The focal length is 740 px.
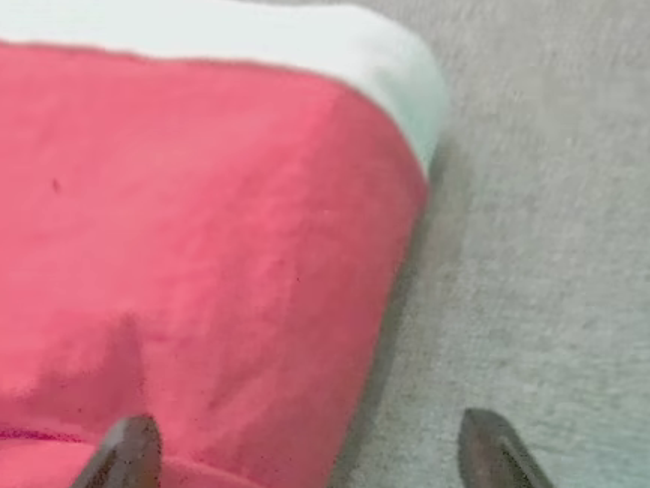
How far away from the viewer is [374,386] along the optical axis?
139 millimetres

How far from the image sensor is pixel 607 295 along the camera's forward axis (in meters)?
0.139

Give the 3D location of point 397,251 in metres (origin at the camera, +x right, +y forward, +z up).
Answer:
(0.013, 0.141, -0.002)

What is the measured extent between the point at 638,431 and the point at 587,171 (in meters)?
0.060

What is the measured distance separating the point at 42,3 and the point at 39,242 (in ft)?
0.216

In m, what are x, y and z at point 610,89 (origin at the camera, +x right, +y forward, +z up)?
(0.063, 0.175, 0.034)

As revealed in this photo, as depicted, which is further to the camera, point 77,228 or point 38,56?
point 38,56

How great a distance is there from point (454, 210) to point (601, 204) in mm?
29

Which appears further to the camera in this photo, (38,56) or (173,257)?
(38,56)

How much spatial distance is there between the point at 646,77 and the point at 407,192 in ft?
0.224

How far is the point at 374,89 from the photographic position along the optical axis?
0.144 metres

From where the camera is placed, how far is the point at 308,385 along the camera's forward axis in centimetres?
11.6

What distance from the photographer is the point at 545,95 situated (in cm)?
17.9

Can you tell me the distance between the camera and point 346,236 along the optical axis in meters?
0.129

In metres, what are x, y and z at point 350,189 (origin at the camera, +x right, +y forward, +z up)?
(0.004, 0.133, 0.009)

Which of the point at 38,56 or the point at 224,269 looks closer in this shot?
the point at 224,269

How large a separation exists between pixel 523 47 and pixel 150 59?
0.094 meters

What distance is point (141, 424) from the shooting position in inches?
3.89

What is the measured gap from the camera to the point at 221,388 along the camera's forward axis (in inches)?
4.24

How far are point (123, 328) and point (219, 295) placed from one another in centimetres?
1.5

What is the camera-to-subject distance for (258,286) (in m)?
0.117
